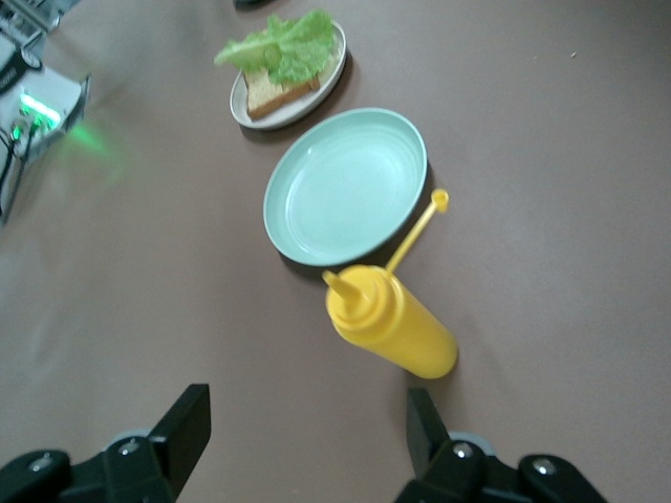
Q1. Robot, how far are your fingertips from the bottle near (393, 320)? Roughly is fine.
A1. ~8 cm.

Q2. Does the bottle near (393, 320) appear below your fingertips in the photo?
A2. No.

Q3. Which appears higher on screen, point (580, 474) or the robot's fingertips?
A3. The robot's fingertips.

